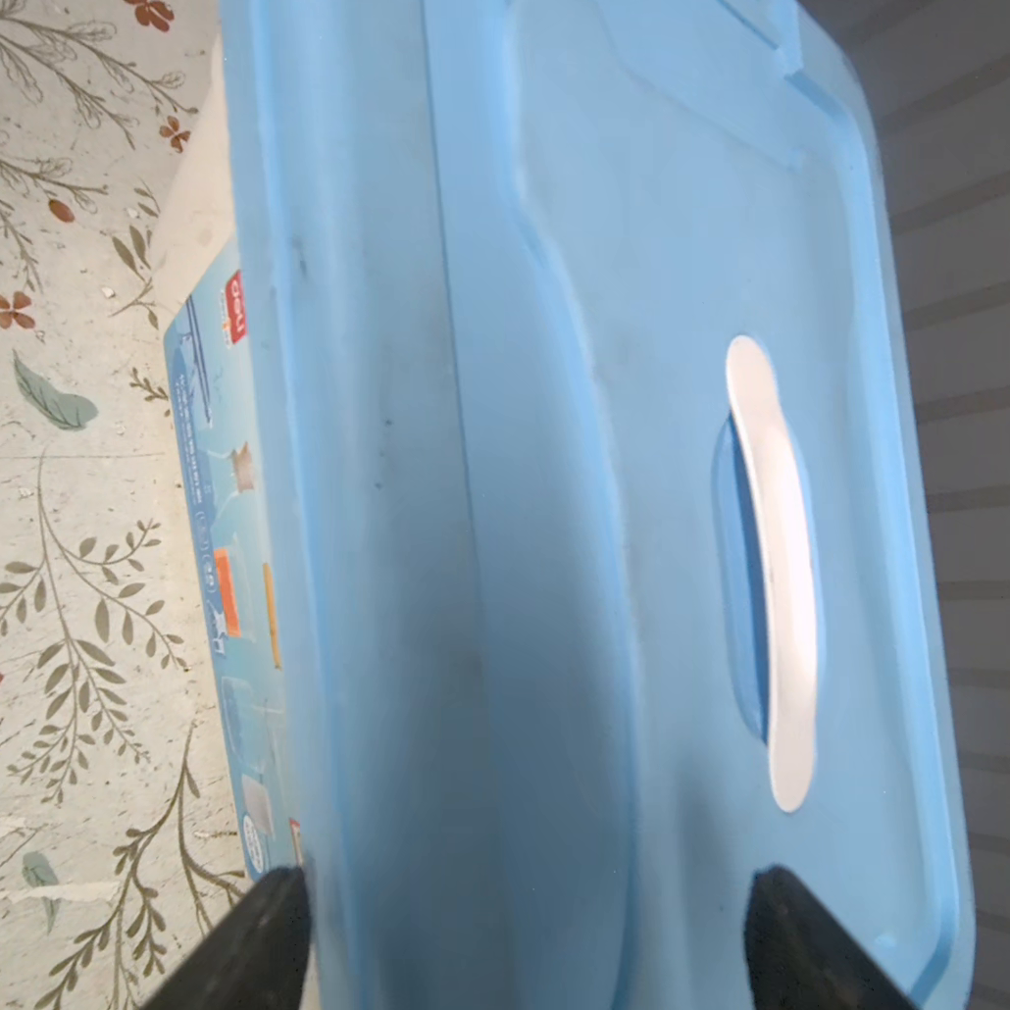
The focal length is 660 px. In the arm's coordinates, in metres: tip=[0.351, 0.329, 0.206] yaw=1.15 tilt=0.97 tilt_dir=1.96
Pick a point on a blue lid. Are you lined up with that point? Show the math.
Blue lid: at (557, 165)
Going straight down, the gripper lands at: (474, 885)
Error right in the image ≈ 0.018 m
Error up in the image ≈ 0.122 m
Image right, in the arm's axes = (cos(yaw), sin(yaw)) = (cos(1.15), sin(1.15)) = (0.408, 0.913)
Image up, in the arm's axes = (-sin(yaw), cos(yaw)) = (-0.913, 0.408)
Move = error right × image right + error up × image up = 0.018 × (0.408, 0.913) + 0.122 × (-0.913, 0.408) = (-0.104, 0.066) m
Target = tip + move = (0.351, 0.329) + (-0.104, 0.066) = (0.247, 0.395) m
Length of the move = √((-0.104)² + 0.066²) = 0.123 m
Lined up (within 0.02 m)? 0.123 ≥ 0.02, so no
